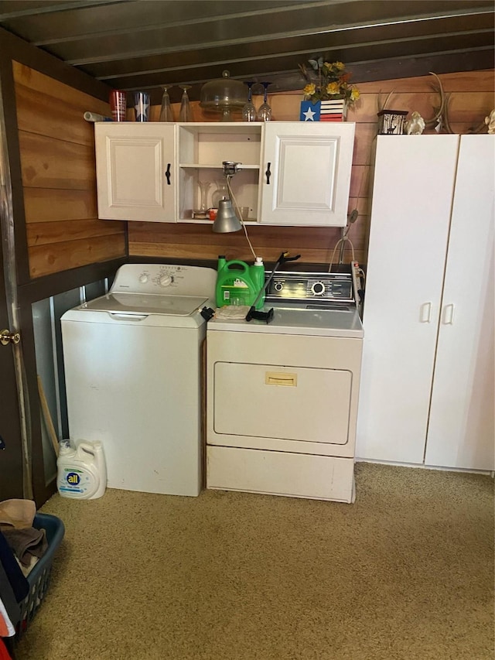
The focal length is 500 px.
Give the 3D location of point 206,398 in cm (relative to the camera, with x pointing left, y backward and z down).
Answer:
(20, -246, 33)

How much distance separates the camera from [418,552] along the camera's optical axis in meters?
2.15

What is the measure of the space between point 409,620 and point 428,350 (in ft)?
4.36

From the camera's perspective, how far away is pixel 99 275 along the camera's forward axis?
2.81m

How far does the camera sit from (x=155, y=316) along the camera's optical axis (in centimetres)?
237

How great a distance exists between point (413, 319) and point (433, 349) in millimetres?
192

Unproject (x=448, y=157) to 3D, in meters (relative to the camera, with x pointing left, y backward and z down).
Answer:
(-0.97, -2.42, -0.84)

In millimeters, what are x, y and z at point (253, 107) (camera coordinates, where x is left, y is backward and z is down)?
(-31, -2670, -1189)

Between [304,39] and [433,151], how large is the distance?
807mm

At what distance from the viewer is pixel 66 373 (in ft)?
8.14

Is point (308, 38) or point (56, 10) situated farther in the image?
point (308, 38)

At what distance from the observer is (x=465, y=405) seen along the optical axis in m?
2.68

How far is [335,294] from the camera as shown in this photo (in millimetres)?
2824

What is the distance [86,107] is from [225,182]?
84cm

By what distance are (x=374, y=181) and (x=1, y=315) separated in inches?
72.9

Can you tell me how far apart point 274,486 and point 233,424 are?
38 centimetres

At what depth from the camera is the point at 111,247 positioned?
2.99 metres

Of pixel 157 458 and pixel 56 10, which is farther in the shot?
pixel 157 458

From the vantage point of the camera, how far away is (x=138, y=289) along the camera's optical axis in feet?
9.64

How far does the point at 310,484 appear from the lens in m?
2.47
